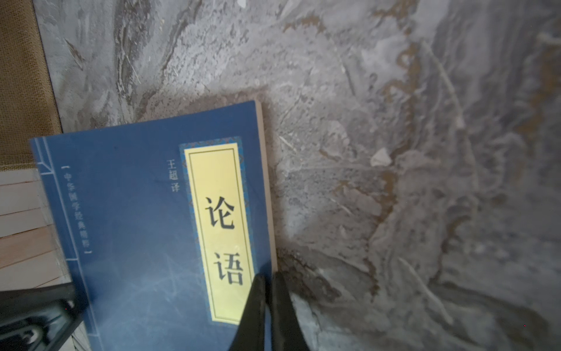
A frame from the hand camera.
* **depth at pixel (298, 75) (cm):** 8.0
* **pixel (60, 170) depth value (cm):** 11.5
* **sensor-to-pixel (207, 125) distance (cm):** 8.7
* **spatial distance pixel (454, 228) to pixel (207, 125) (cm):** 9.6
* **pixel (398, 156) depth (cm):** 6.6
* **pixel (298, 75) to pixel (398, 156) straight line (cm):** 4.7
